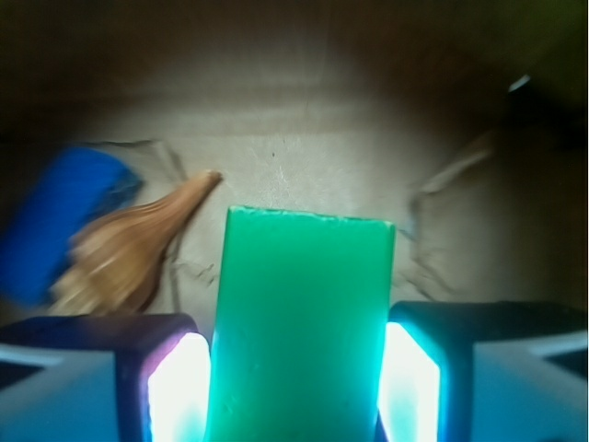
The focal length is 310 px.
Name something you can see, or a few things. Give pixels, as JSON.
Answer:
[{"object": "blue foam cylinder", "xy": [60, 216]}, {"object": "green block", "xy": [299, 314]}]

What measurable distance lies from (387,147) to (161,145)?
4.03 inches

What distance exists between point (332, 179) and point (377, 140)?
0.090 ft

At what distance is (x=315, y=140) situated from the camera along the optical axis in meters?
0.137

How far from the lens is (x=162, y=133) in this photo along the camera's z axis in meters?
0.135

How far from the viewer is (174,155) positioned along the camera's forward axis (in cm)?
13.6

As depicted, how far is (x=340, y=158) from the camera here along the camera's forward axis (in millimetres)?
137

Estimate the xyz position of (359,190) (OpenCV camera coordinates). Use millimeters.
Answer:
(36, -16, 136)

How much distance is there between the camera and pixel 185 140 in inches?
5.36

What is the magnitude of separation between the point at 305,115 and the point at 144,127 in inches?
2.86

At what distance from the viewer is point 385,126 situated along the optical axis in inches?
5.38

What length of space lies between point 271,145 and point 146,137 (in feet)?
0.185

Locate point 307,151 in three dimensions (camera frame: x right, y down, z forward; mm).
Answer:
(13, -33, 137)

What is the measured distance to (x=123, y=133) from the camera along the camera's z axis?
0.135 metres

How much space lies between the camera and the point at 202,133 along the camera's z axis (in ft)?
0.448
